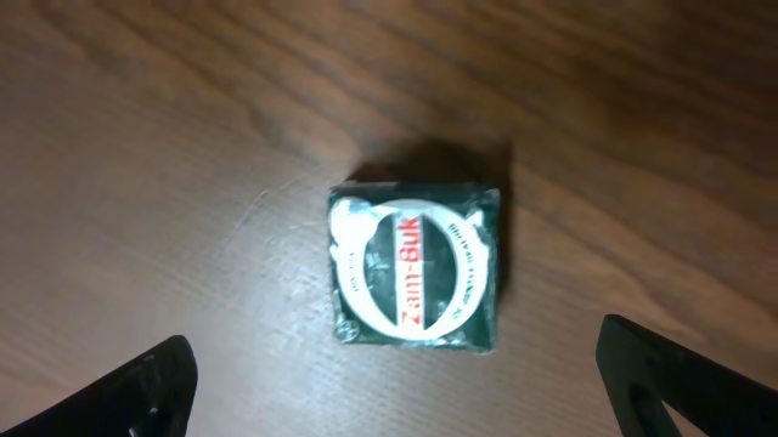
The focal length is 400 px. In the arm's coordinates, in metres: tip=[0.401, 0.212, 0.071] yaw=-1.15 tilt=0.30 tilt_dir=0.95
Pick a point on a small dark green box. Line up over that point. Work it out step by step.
Small dark green box: at (411, 231)
Where the gripper would land: (408, 284)
Error right in the picture ~ 0.001 m
Error up in the picture ~ 0.022 m
Picture right, in the arm's axes = (cos(yaw), sin(yaw)) = (cos(-1.15), sin(-1.15)) = (0.408, -0.913)
Picture up, in the arm's axes = (-sin(yaw), cos(yaw)) = (0.913, 0.408)
Move = error right * picture right + error up * picture up = 0.001 * (0.408, -0.913) + 0.022 * (0.913, 0.408) = (0.020, 0.008) m
Target = tip + move = (0.401, 0.212) + (0.020, 0.008) = (0.421, 0.220) m
Distance to move = sqrt(0.020**2 + 0.008**2) = 0.022 m
Already lined up (within 0.02 m)? 0.022 >= 0.02, so no
